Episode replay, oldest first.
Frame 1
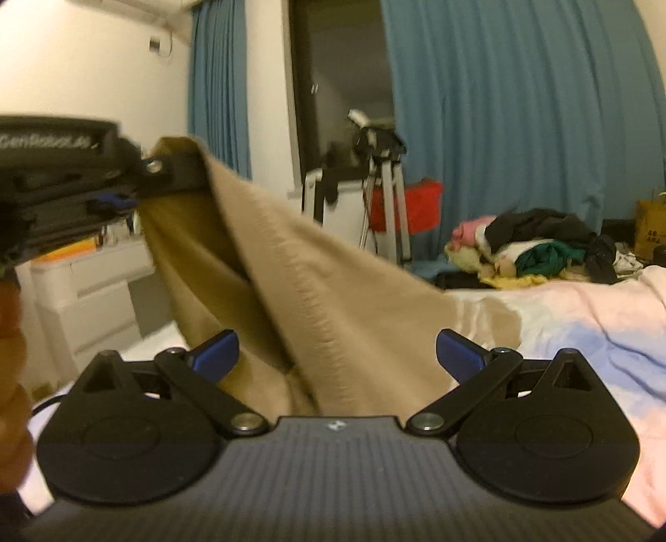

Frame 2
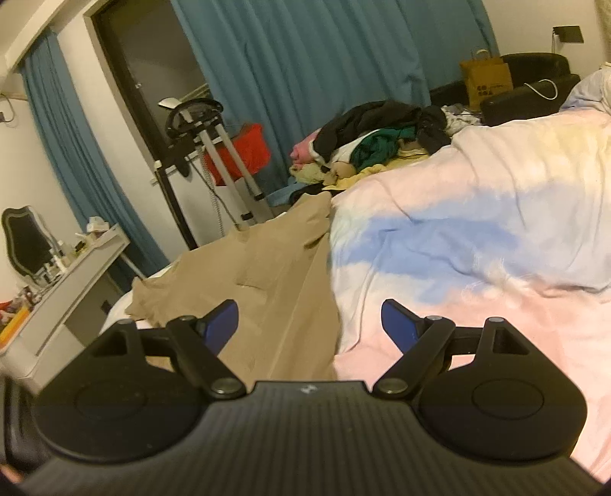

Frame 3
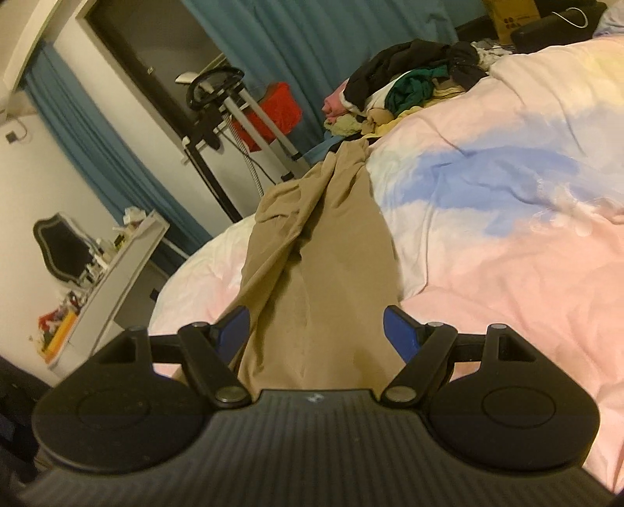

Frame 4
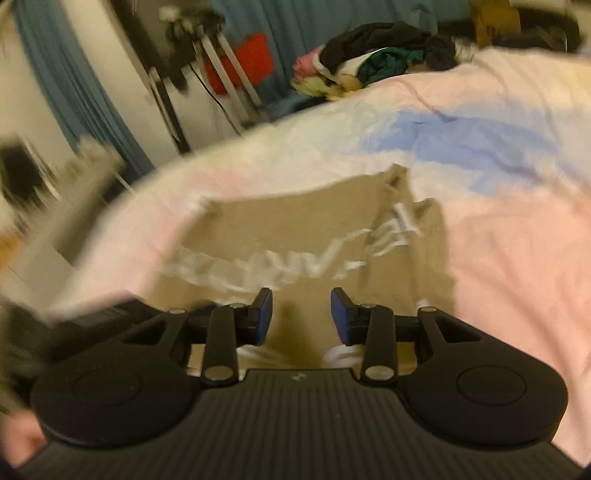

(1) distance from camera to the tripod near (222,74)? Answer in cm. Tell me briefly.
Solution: Somewhere near 85.4 cm.
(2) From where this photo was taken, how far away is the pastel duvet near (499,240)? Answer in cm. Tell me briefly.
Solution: 19.1 cm from the camera.
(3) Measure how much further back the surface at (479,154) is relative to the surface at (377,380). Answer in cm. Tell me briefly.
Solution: 21.9 cm behind.
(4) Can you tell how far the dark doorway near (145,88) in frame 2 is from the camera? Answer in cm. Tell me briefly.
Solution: Depth: 145.1 cm.
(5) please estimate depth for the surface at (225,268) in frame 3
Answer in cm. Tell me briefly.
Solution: It's roughly 56.4 cm from the lens.
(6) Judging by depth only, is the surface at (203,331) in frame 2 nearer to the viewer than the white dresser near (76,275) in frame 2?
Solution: Yep
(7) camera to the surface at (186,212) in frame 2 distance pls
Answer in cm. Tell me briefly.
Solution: Estimated at 169.0 cm.
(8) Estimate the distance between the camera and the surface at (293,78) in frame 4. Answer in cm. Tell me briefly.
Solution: Around 128.8 cm.
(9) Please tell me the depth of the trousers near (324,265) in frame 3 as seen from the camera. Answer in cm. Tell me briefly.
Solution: Around 37.8 cm.
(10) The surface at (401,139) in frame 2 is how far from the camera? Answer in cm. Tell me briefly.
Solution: About 109.0 cm from the camera.
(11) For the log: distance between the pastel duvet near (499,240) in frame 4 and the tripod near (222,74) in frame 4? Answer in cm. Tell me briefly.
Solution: Somewhere around 98.9 cm.
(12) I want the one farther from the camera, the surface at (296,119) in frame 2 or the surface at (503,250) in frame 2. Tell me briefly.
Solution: Farther: the surface at (296,119) in frame 2
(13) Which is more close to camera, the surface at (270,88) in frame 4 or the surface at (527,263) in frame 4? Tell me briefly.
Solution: the surface at (527,263) in frame 4
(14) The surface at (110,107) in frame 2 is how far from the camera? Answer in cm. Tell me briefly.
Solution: Around 134.4 cm.
